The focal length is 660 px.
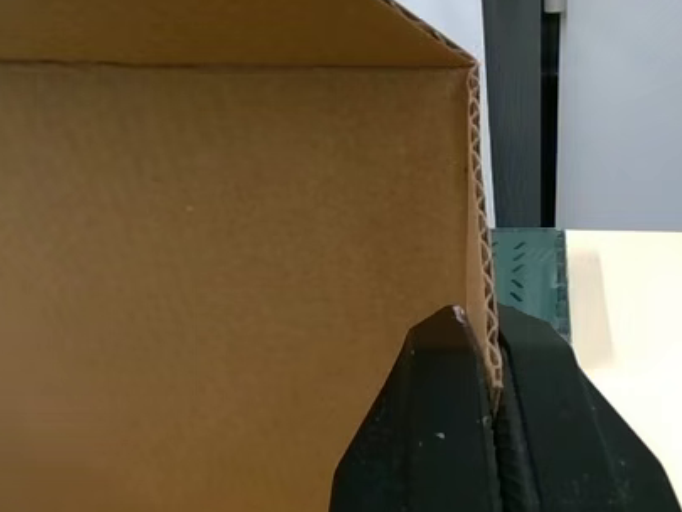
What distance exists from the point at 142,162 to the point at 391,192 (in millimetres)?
55

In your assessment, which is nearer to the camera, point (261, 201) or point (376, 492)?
point (376, 492)

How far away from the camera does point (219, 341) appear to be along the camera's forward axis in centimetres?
15.6

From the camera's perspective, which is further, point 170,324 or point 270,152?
point 170,324

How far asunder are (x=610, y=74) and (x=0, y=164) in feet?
2.37

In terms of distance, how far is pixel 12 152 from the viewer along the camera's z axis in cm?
15.5

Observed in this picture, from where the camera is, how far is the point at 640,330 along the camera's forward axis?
422 millimetres

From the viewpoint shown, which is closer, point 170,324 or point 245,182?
point 245,182

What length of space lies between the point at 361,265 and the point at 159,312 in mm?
58

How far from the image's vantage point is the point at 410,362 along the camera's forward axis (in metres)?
0.07

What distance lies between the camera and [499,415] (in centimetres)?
6.8

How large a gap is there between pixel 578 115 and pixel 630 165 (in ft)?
0.30

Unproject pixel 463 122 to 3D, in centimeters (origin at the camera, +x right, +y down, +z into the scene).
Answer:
(2.0, -2.1, 10.5)

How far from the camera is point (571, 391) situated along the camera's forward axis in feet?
0.22

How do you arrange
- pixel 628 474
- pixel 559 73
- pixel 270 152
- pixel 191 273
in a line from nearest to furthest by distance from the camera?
pixel 628 474, pixel 270 152, pixel 191 273, pixel 559 73

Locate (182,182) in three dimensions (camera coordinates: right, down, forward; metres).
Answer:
(-0.032, -0.015, 0.139)

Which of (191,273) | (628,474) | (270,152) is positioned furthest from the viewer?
(191,273)

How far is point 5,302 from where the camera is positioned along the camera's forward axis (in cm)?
18.2

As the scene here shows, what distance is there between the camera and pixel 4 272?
176 mm

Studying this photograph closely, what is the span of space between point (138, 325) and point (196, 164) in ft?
0.17

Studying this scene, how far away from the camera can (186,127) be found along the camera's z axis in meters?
0.13

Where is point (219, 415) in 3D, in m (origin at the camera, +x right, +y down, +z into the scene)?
(-0.030, 0.040, 0.171)

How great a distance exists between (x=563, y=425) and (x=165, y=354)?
0.12 meters
